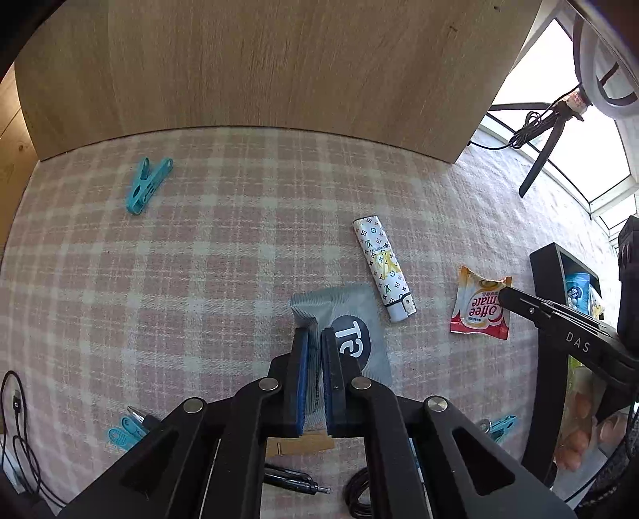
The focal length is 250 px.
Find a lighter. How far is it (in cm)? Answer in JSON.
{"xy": [382, 267], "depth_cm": 16.9}
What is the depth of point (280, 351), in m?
0.148
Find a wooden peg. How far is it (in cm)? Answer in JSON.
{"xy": [304, 445], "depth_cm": 12.2}
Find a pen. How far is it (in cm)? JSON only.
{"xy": [296, 481], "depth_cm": 11.5}
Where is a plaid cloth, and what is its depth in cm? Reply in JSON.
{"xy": [220, 260], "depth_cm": 15.7}
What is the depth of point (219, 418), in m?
0.062
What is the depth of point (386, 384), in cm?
15.3
